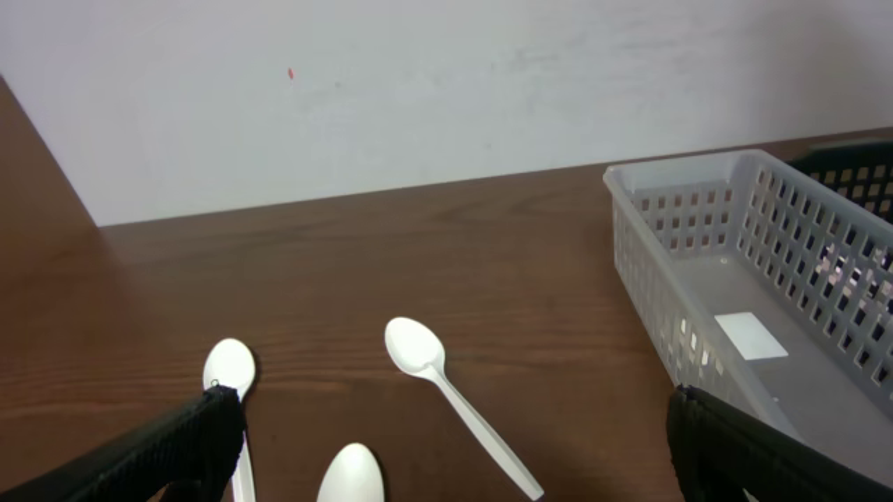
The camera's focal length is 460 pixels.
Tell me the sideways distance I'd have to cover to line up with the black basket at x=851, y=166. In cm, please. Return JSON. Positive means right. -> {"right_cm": 31.0}
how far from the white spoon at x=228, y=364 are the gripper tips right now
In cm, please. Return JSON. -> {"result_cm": 30.9}
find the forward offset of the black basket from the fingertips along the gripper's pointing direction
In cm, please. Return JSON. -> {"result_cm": 26.9}
